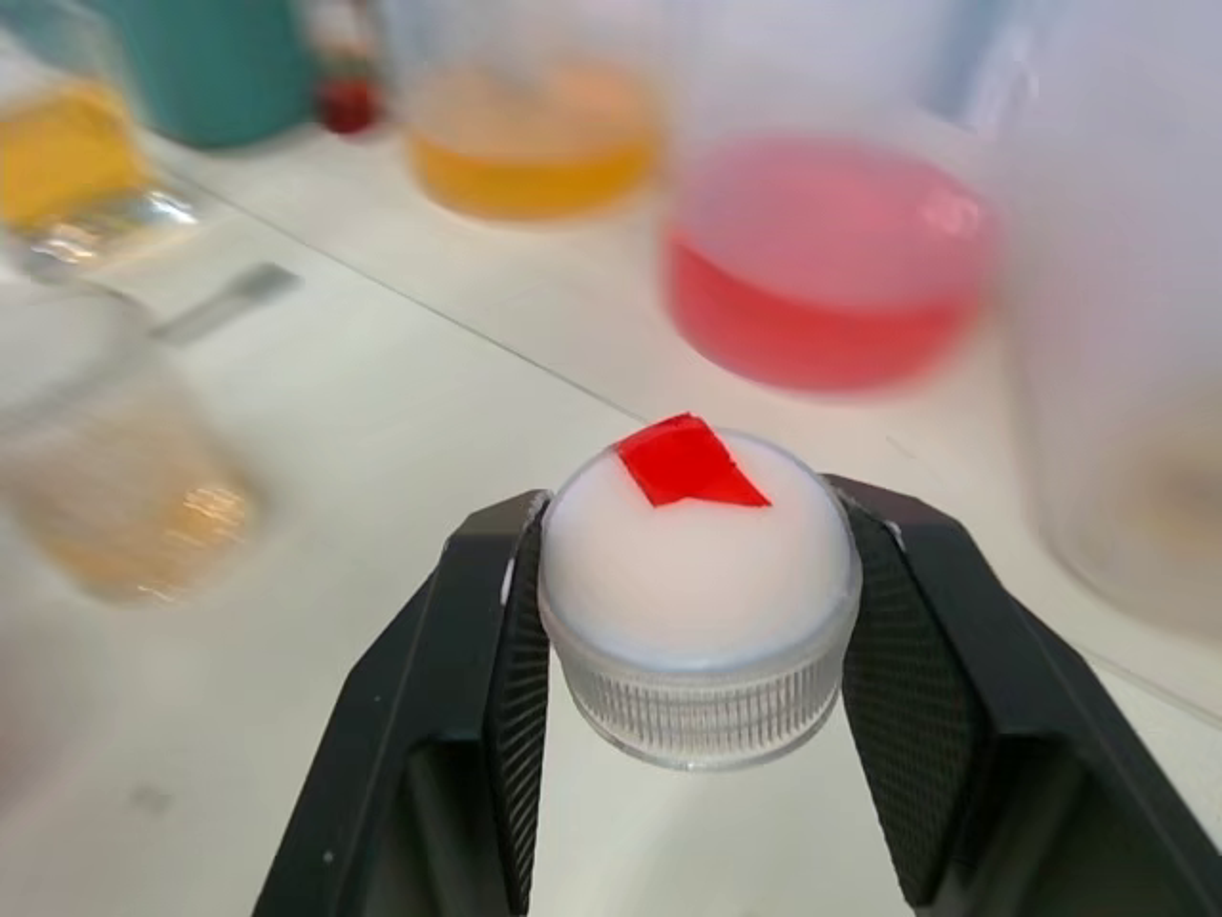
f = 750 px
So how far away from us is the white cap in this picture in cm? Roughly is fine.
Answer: 8cm
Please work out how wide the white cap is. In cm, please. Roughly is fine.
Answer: 3cm
